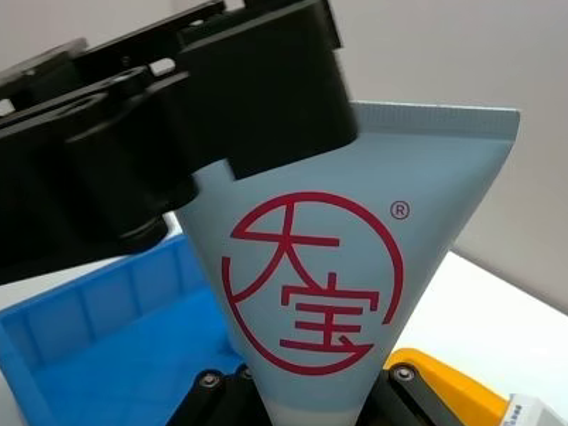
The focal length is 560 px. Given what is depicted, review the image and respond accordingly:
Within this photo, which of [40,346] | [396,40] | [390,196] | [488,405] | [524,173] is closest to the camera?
[390,196]

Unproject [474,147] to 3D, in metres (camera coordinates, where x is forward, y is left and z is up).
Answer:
(0.104, -0.035, 0.012)

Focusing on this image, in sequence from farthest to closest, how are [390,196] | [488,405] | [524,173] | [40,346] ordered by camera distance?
[524,173], [40,346], [488,405], [390,196]

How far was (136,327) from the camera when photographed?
1.665ft

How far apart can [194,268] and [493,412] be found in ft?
0.970

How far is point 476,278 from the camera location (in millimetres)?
562

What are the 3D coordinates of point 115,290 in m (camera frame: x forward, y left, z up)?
(0.488, 0.149, -0.069)

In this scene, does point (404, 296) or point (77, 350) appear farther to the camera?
point (77, 350)

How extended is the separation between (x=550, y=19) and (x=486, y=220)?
19.8 cm

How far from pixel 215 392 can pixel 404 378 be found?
0.164 feet

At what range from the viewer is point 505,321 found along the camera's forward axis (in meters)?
0.511

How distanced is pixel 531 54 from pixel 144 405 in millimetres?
427

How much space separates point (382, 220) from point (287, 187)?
0.063ft

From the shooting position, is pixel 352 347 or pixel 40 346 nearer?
pixel 352 347

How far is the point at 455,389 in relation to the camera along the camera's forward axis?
1.192 ft

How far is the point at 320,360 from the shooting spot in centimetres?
12.0

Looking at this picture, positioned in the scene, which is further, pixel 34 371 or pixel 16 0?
pixel 16 0

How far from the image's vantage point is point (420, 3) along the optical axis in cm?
52.3

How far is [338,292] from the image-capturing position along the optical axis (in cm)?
11.2

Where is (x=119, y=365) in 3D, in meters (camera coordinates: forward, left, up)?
(0.471, 0.142, -0.131)

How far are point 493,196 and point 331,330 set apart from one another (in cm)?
47.1

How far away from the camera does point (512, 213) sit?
1.752 ft

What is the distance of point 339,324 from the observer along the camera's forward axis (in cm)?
11.5
